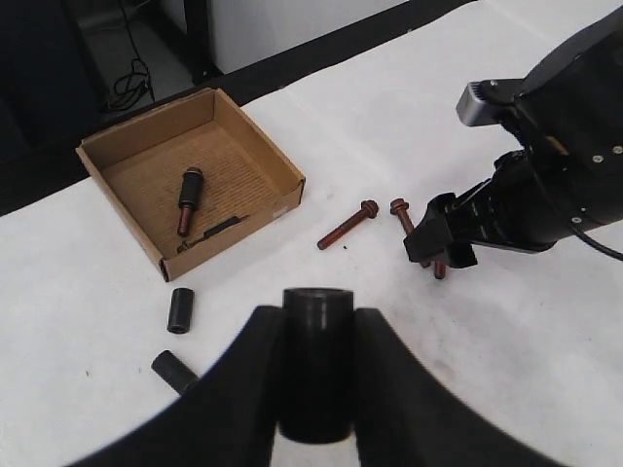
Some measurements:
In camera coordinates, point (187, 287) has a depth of 42.0 cm.
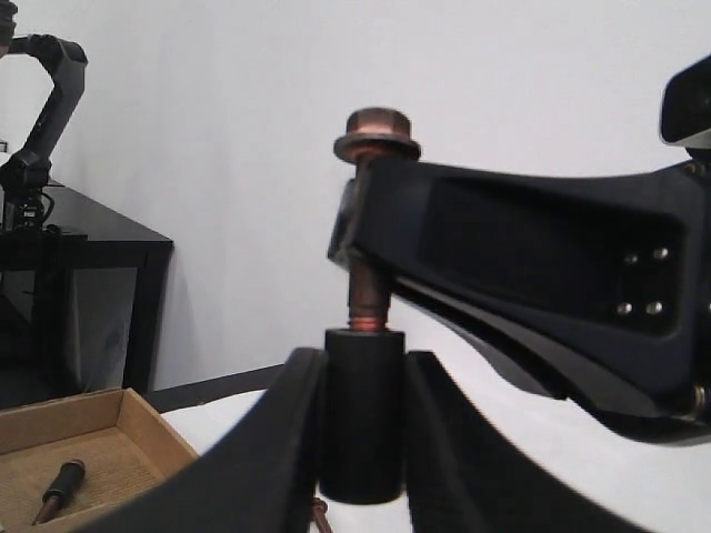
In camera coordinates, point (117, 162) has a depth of 167.4 cm.
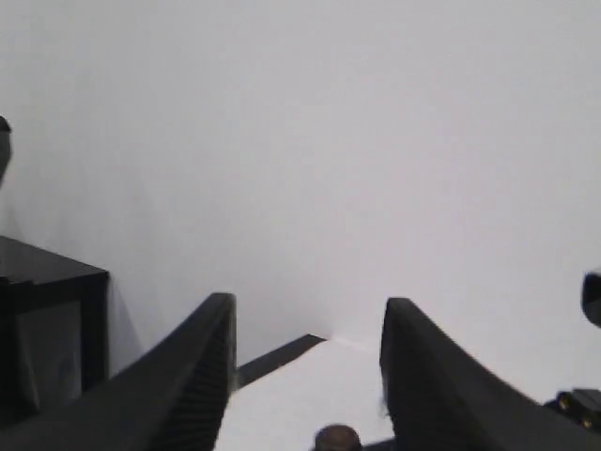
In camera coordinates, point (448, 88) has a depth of 72.3 cm.
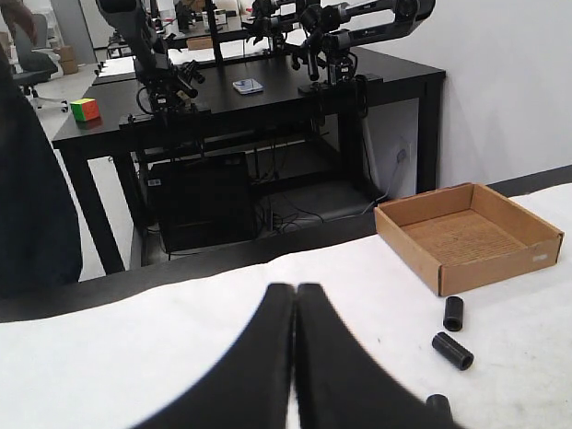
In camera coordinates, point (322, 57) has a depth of 139.4 cm.
